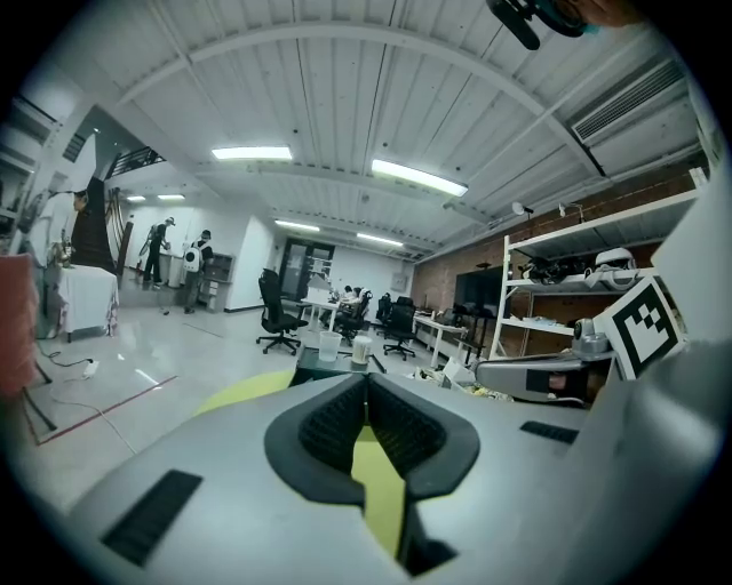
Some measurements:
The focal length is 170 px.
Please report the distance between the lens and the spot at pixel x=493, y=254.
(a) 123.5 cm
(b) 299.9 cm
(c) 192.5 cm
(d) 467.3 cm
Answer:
b
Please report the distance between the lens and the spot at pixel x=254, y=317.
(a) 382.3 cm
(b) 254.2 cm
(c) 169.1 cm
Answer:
a
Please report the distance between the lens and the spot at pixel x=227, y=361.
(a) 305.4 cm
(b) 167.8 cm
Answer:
b
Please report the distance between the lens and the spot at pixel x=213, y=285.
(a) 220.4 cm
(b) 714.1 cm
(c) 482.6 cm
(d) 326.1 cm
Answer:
d
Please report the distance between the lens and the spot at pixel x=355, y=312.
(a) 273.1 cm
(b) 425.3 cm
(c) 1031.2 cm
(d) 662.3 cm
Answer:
b
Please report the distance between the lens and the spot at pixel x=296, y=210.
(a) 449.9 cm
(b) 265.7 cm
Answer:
a
